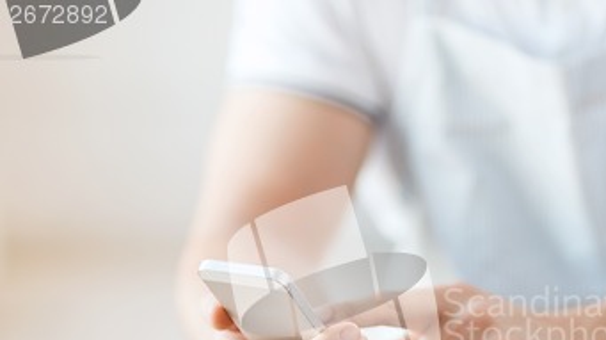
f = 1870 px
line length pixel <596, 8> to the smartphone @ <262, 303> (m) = 0.6
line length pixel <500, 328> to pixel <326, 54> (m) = 0.4
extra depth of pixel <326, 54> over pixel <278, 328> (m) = 0.4
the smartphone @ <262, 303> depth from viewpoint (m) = 1.1
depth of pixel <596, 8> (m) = 1.5
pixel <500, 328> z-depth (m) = 1.2
